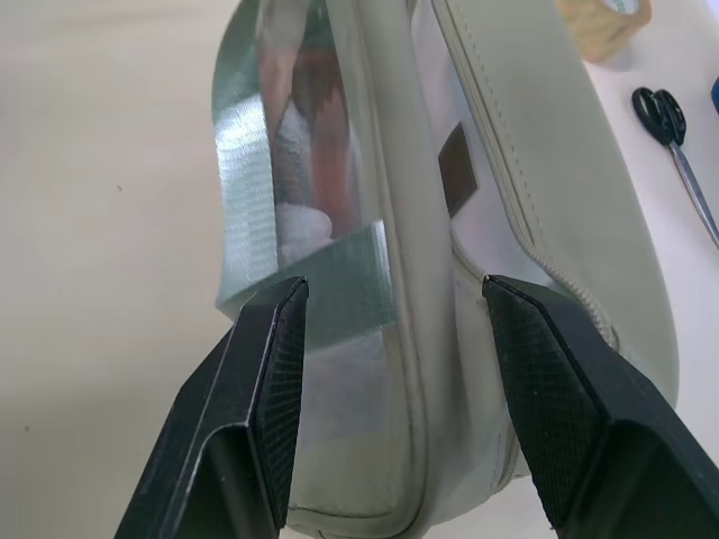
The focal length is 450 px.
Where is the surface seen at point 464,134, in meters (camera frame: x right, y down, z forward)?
(0.032, -0.040, 0.129)

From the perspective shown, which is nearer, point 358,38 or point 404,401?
point 404,401

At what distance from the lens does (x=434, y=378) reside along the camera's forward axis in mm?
87

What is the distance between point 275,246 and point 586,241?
9.3 cm

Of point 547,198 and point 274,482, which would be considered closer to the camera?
point 274,482

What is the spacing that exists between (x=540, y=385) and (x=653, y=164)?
17.08 inches

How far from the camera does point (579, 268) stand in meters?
0.113

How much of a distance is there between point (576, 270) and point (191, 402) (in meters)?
0.096

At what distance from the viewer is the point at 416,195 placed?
0.101 m

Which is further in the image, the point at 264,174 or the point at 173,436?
the point at 264,174

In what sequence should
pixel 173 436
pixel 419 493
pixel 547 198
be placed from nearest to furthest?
1. pixel 173 436
2. pixel 419 493
3. pixel 547 198

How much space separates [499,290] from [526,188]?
0.130 ft

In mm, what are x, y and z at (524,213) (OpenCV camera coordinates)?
(44, -14, 114)

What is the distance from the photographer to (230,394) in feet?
0.205

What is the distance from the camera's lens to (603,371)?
0.206 feet

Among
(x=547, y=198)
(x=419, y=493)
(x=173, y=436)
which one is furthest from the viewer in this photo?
(x=547, y=198)

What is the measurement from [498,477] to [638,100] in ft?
1.516

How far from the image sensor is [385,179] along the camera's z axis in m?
0.104

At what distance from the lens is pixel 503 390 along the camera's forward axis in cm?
9.4

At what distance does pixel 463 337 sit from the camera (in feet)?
0.321

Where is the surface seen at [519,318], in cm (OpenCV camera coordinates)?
(3.1, 0.9, 8.3)

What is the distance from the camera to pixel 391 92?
10.9cm

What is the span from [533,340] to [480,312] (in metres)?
0.025
